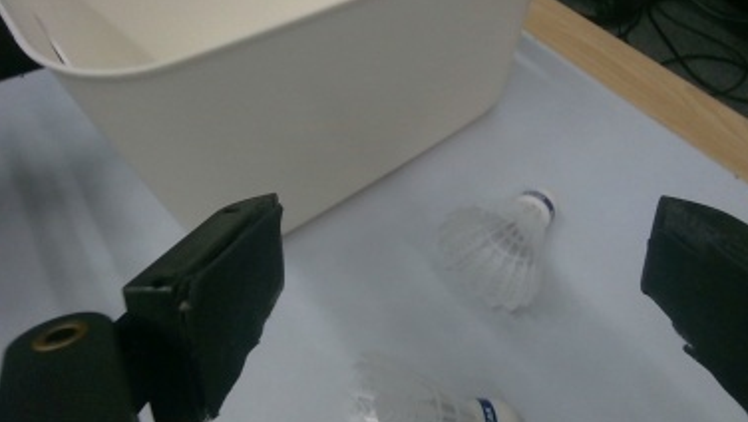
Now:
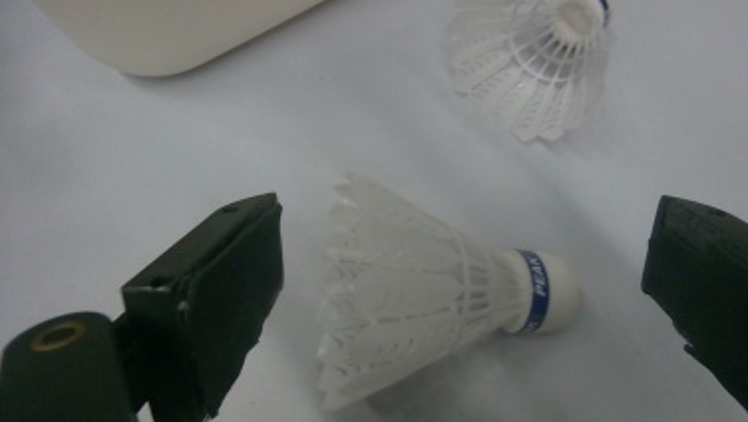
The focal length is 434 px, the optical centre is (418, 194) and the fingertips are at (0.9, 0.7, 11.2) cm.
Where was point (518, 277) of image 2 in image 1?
out of view
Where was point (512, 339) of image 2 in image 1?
out of view
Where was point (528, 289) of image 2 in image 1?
out of view
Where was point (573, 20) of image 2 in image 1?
[529, 214]
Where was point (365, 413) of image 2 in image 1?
out of view
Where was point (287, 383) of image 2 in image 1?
out of view
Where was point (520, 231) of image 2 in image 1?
[486, 378]
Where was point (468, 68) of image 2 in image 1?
[453, 249]
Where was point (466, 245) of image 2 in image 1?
[442, 403]
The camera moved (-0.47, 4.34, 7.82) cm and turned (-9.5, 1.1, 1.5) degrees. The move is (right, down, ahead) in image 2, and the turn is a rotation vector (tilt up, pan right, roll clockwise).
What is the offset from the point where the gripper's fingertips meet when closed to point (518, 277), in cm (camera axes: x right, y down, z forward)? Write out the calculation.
Same point in image 1: out of view, so can't triangulate
Depth ≈ 12.7 cm
Right of the camera = (x - centre x) × depth / focal length = (518 - 418) × 12.7 / 434 = 2.9 cm
Down from the camera = (y - centre y) × depth / focal length = (277 - 194) × 12.7 / 434 = 2.4 cm
Offset = (right, down, depth) - fingertips = (2.9, 2.4, 12.7) - (0.9, 0.7, 11.2) = (2.0, 1.7, 1.5) cm
Would the fingertips close on that exact spot? no
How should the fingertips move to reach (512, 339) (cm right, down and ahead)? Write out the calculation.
Same point in image 1: out of view, so can't triangulate
Depth ≈ 14.6 cm
Right of the camera = (x - centre x) × depth / focal length = (512 - 418) × 14.6 / 434 = 3.2 cm
Down from the camera = (y - centre y) × depth / focal length = (339 - 194) × 14.6 / 434 = 4.9 cm
Offset = (right, down, depth) - fingertips = (3.2, 4.9, 14.6) - (0.9, 0.7, 11.2) = (2.3, 4.2, 3.4) cm
Would the fingertips close on that exact spot? no
